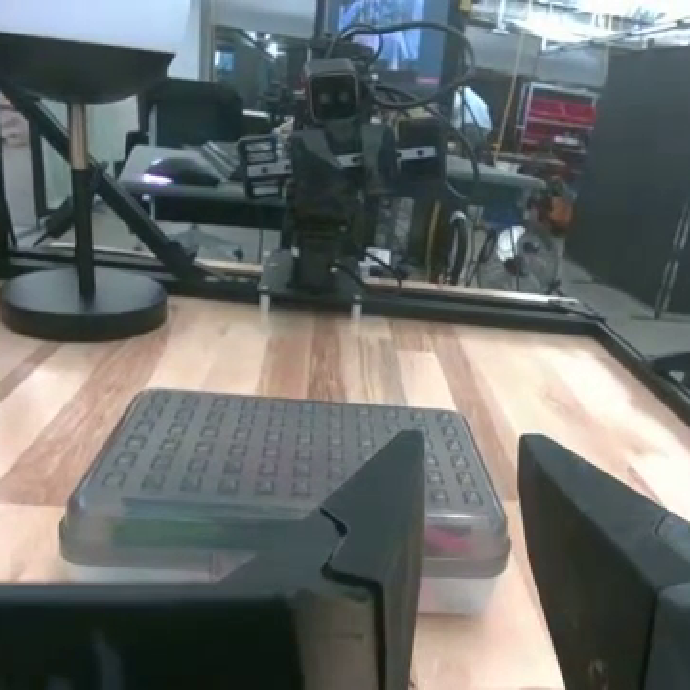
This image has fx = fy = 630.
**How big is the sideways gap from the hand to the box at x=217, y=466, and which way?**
My estimate is 10.9 cm left.

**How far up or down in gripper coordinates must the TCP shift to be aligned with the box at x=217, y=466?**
Shift 10.9 cm down.

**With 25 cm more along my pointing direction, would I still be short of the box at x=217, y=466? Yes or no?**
No.

